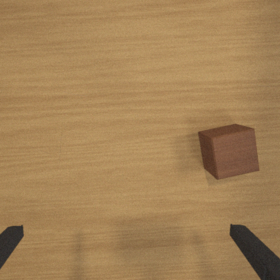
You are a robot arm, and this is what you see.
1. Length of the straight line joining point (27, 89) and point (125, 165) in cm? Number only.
10.7
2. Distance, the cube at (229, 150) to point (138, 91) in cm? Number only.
8.9
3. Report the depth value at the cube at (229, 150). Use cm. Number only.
20.0
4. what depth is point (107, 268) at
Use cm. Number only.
24.9
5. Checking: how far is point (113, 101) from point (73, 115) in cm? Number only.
3.7
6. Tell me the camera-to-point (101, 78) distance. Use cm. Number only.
21.7
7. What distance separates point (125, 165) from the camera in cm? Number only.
23.2
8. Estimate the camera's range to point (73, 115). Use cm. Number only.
22.0
